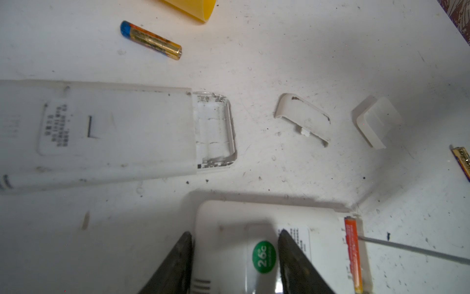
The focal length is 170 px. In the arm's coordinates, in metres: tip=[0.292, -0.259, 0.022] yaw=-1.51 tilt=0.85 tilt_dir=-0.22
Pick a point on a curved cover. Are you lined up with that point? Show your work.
Curved cover: pixel (302, 117)
Going straight down, the gripper lands at: (232, 238)
Error right in the image: about 0.062 m
Error up in the image: about 0.082 m
Image right, in the arm's axes = (cos(yaw), sin(yaw)) = (cos(-1.51), sin(-1.51)) = (0.061, -0.998)
Image up, in the arm's axes = (-sin(yaw), cos(yaw)) = (0.998, 0.061)
Move = error right * image right + error up * image up = 0.062 * (0.061, -0.998) + 0.082 * (0.998, 0.061) = (0.086, -0.057) m
Goal = tip + move = (0.292, -0.259) + (0.086, -0.057) = (0.378, -0.316) m
Distance to move = sqrt(0.086^2 + (-0.057)^2) = 0.103 m
Lined up (within 0.02 m)? 0.103 >= 0.02, so no
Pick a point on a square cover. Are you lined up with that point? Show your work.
Square cover: pixel (379, 122)
Going straight down, the gripper lands at: (232, 238)
Error right in the image: about 0.162 m
Error up in the image: about 0.092 m
Image right, in the arm's axes = (cos(yaw), sin(yaw)) = (cos(-1.51), sin(-1.51)) = (0.061, -0.998)
Image up, in the arm's axes = (-sin(yaw), cos(yaw)) = (0.998, 0.061)
Move = error right * image right + error up * image up = 0.162 * (0.061, -0.998) + 0.092 * (0.998, 0.061) = (0.102, -0.156) m
Goal = tip + move = (0.292, -0.259) + (0.102, -0.156) = (0.394, -0.415) m
Distance to move = sqrt(0.102^2 + (-0.156)^2) = 0.186 m
Lined up (within 0.02 m)? 0.186 >= 0.02, so no
